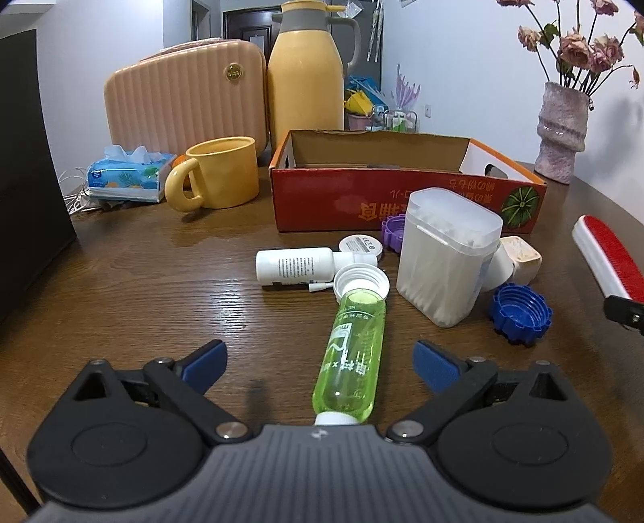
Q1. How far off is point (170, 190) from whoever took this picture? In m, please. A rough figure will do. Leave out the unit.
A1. 0.31

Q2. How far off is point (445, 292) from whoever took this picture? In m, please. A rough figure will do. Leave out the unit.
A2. 0.19

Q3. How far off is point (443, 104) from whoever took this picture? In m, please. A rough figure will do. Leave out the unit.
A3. 1.46

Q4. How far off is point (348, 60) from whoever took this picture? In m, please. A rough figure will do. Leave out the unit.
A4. 2.42

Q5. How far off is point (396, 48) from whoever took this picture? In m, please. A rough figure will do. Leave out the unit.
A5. 1.98

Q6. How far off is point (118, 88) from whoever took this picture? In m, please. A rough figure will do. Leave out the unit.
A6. 0.37

